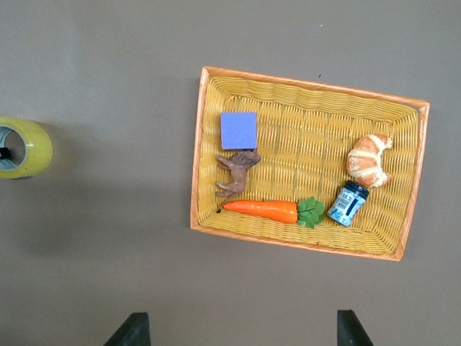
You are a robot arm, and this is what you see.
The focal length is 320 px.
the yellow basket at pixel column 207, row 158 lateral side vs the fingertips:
left
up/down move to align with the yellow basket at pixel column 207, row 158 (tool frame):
8.6 cm up
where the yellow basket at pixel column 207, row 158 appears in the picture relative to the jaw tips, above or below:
above
